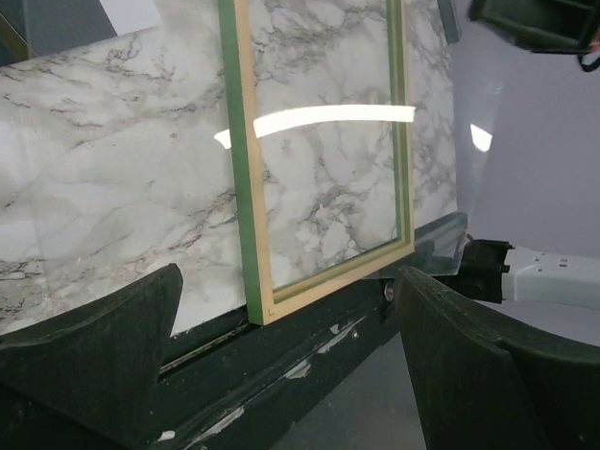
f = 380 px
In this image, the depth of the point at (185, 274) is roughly 0.294m.
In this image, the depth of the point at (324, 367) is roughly 0.436m.
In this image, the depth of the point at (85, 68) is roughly 0.234m.
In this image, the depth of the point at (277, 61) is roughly 0.367m.
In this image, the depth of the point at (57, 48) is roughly 0.219m.
